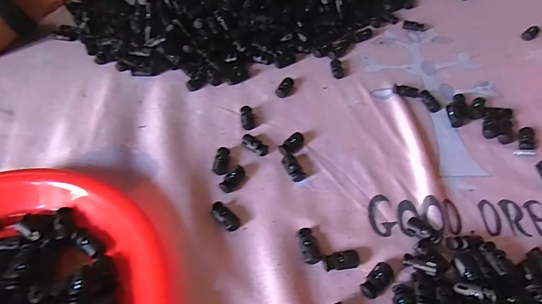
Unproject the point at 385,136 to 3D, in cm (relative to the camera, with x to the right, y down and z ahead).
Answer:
(11.5, -1.5, 36.2)

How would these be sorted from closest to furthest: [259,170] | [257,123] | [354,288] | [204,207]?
[354,288] → [204,207] → [259,170] → [257,123]

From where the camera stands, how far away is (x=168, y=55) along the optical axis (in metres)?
0.43

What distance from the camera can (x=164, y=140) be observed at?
0.36 metres

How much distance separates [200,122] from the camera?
1.240 ft

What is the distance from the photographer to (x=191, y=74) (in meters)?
0.42

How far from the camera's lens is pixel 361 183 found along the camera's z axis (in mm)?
326

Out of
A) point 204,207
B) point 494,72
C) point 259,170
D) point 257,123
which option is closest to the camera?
point 204,207

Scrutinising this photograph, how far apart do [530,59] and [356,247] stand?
0.35 meters

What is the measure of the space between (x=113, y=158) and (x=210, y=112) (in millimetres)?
109

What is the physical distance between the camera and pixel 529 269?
0.856 ft

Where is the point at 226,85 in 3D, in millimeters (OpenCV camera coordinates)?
(-51, -76, 415)

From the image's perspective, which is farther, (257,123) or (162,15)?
(162,15)

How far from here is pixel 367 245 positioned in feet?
0.93

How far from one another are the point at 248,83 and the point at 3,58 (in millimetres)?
305

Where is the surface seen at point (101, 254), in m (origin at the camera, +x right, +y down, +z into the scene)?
(-0.130, 0.079, 0.276)

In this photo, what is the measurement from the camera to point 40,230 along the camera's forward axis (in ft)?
0.92

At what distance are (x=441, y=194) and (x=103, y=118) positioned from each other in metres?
0.34

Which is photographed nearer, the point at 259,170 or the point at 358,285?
the point at 358,285

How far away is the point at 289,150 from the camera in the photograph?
0.35 m

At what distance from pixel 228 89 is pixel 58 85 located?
19.5cm

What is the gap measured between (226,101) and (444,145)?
9.06 inches

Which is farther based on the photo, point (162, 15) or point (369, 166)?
point (162, 15)
